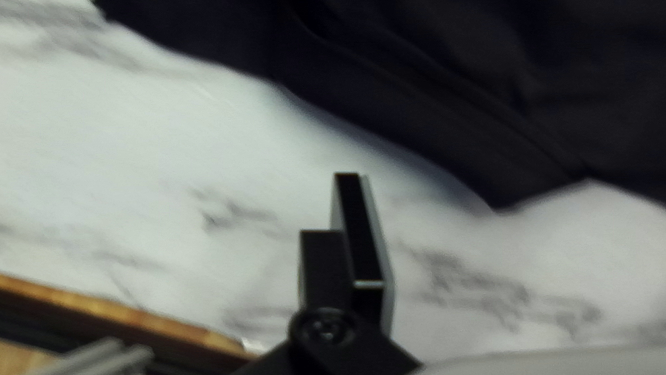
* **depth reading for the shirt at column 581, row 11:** 36.7 centimetres
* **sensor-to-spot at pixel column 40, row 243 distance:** 36.0 centimetres
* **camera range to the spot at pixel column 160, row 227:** 37.7 centimetres
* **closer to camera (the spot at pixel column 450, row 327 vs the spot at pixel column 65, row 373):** the spot at pixel column 65, row 373
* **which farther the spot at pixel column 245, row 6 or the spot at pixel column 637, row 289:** the spot at pixel column 637, row 289
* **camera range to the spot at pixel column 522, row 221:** 44.7 centimetres
